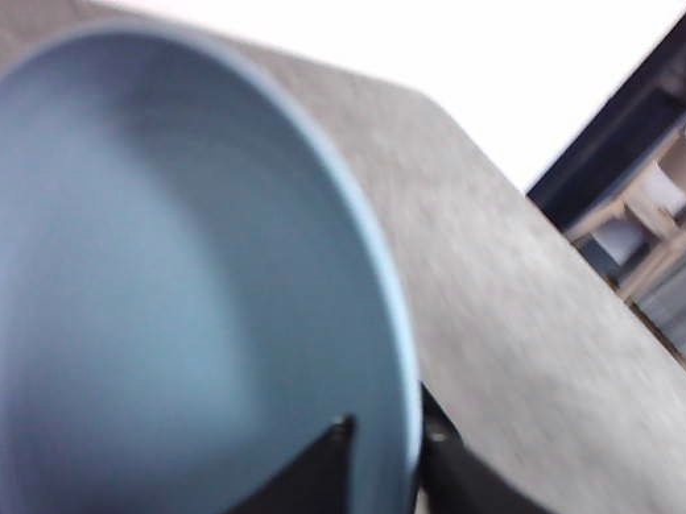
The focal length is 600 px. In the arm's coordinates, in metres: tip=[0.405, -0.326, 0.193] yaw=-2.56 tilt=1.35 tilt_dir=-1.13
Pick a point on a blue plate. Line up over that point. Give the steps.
Blue plate: at (180, 290)
Going straight down, the gripper lands at: (346, 510)
Error right in the picture ≈ -0.053 m
Error up in the picture ≈ 0.066 m
Picture right, in the arm's axes = (cos(yaw), sin(yaw)) = (cos(-2.56), sin(-2.56)) = (-0.836, -0.549)
Picture up, in the arm's axes = (-sin(yaw), cos(yaw)) = (0.549, -0.836)
Move = error right · picture right + error up · picture up = -0.053 · (-0.836, -0.549) + 0.066 · (0.549, -0.836) = (0.081, -0.026) m
Goal = tip + move = (0.405, -0.326) + (0.081, -0.026) = (0.486, -0.352) m
Distance to move = √(0.081² + (-0.026)²) = 0.085 m
Lined up before moving (within 0.02 m)? 0.085 ≥ 0.02, so no
